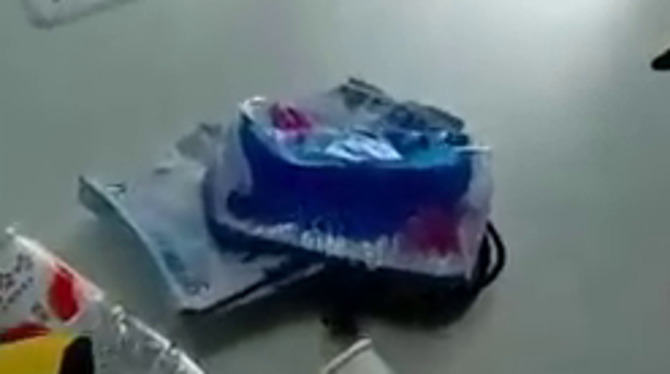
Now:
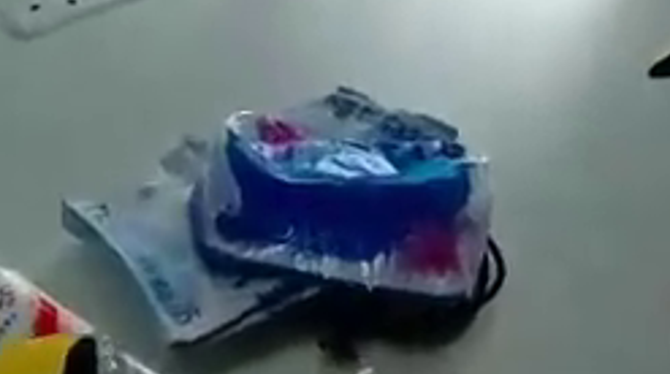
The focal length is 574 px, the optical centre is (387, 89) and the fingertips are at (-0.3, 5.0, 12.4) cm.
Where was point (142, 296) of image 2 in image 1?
[154, 267]
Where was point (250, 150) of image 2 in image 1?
[263, 134]
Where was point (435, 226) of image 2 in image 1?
[438, 209]
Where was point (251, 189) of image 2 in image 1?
[262, 170]
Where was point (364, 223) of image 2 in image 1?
[370, 205]
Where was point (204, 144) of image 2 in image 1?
[219, 128]
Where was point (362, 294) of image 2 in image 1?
[364, 272]
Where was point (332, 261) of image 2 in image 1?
[337, 240]
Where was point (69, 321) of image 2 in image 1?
[83, 287]
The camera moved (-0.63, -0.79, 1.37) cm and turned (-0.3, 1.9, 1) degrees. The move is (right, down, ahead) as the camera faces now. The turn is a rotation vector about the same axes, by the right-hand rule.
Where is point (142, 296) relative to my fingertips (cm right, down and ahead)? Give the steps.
In image 1: (154, 267)
Lens distortion: too large to triangulate
Estimated depth ≈ 22.2 cm
Right of the camera ≈ -10.7 cm
Down from the camera ≈ 9.0 cm
Offset = (right, down, depth) - fingertips = (-10.7, 9.0, 22.2) - (-0.3, 5.0, 12.4) = (-10.4, 4.0, 9.8) cm
Between the fingers? no
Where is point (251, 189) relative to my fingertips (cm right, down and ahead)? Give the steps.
In image 1: (262, 170)
Lens distortion: too large to triangulate
Estimated depth ≈ 27.4 cm
Right of the camera ≈ -6.7 cm
Down from the camera ≈ 4.9 cm
Offset = (right, down, depth) - fingertips = (-6.7, 4.9, 27.4) - (-0.3, 5.0, 12.4) = (-6.4, -0.1, 15.0) cm
Between the fingers? no
